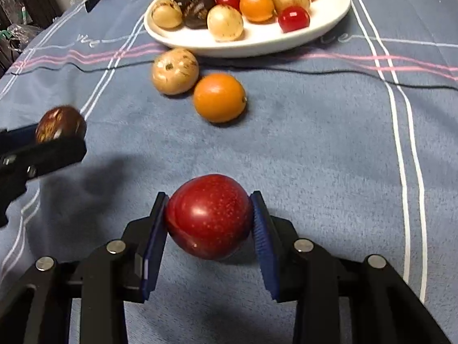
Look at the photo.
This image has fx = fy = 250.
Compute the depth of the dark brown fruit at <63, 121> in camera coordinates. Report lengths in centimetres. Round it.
14cm
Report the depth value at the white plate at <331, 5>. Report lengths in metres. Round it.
0.24m
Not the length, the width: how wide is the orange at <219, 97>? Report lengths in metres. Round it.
0.04m
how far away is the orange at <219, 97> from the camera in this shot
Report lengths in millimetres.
178mm
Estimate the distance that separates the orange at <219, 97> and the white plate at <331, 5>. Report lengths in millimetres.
193mm
